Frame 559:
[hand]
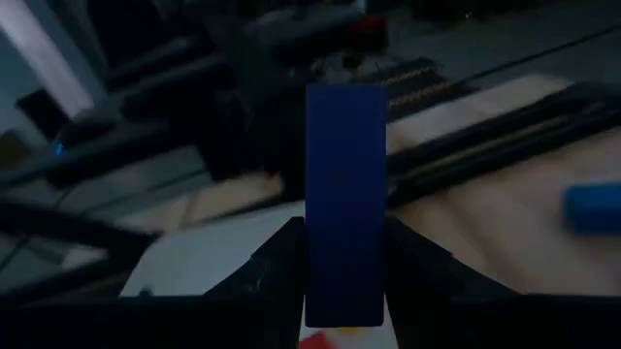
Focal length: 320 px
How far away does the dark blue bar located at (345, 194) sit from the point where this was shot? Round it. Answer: approximately 0.09 metres
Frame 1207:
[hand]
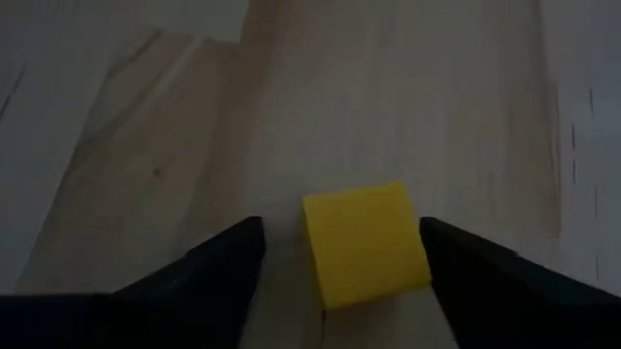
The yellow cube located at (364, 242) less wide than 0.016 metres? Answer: nope
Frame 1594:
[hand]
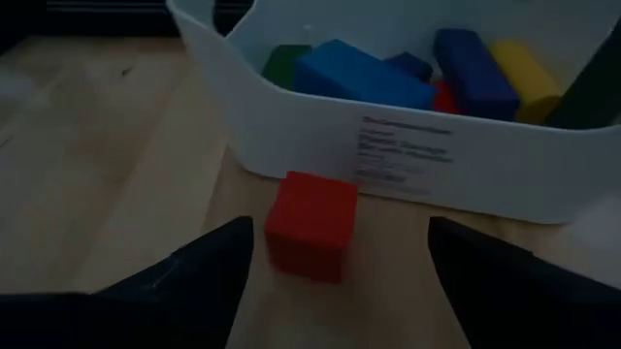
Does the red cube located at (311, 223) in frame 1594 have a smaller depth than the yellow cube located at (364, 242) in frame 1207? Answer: nope
